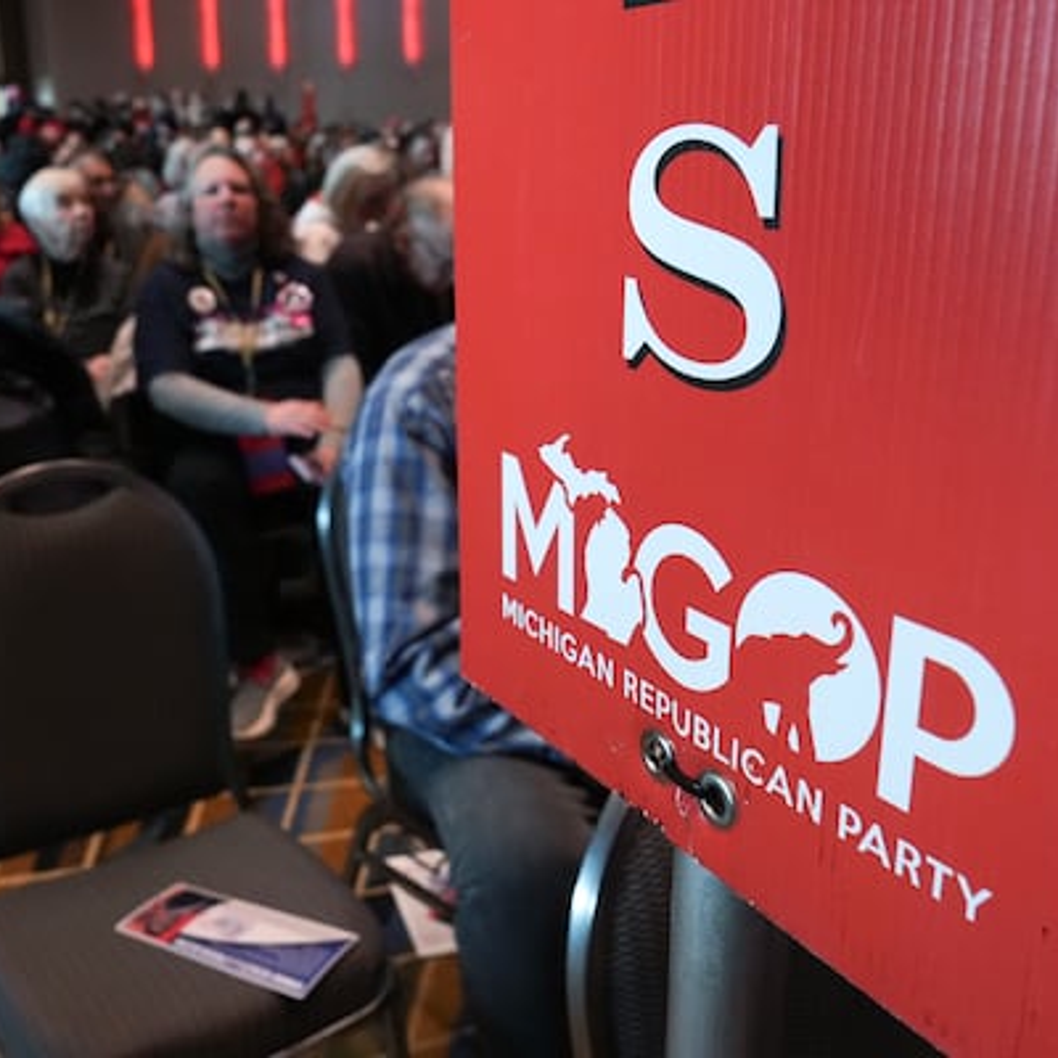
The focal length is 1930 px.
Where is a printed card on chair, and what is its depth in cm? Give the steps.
Pixel: (239, 937)
Edge pixels: (125, 916), (337, 961)
Apparent span = √((337 - 125)² + (961 - 916)²) = 217 px
Physical span ≈ 22.4 cm
Distance = focal length × physical span / apparent span = 1930 × 22.4 / 217 = 199.2 cm
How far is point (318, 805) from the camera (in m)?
2.907
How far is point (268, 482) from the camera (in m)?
3.338
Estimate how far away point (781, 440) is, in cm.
113.2
